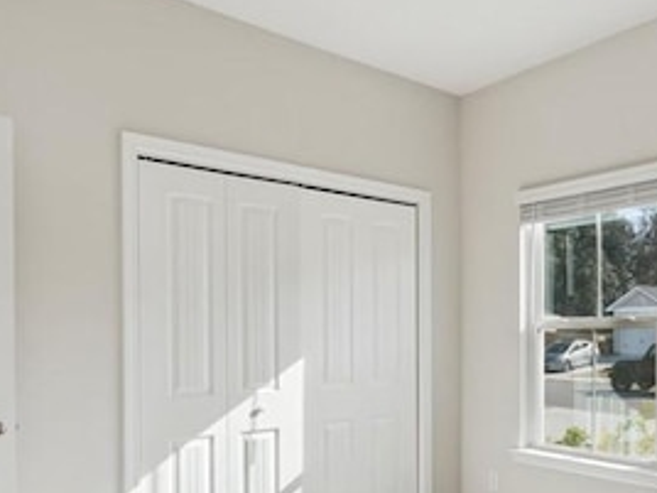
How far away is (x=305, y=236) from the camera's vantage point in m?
3.76

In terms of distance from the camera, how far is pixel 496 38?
3557 mm

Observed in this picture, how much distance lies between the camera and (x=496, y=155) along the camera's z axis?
4.09 meters

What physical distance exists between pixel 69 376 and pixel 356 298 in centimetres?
147

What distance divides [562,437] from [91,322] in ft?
7.80

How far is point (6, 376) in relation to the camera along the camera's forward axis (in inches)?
111

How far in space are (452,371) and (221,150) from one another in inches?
72.3

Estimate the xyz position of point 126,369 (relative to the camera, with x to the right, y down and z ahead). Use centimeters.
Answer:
(-82, 54, 317)

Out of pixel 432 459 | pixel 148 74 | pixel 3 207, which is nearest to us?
pixel 3 207

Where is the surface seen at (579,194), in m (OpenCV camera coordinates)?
(1.31, -0.28, 3.45)

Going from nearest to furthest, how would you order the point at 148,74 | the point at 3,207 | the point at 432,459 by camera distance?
1. the point at 3,207
2. the point at 148,74
3. the point at 432,459

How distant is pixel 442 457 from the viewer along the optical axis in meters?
4.10

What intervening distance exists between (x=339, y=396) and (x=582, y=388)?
1335 millimetres

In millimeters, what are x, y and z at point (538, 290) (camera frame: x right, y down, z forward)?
(1201, 245, 3802)

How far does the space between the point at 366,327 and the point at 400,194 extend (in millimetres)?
805

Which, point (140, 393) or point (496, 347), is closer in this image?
point (140, 393)

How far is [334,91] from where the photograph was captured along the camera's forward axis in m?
3.95

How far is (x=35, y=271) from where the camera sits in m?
3.06

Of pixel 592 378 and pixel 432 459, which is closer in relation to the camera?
pixel 592 378

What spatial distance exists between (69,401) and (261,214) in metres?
1.20

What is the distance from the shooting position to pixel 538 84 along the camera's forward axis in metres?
3.83

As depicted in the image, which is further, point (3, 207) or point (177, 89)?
point (177, 89)

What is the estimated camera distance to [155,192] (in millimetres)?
3368
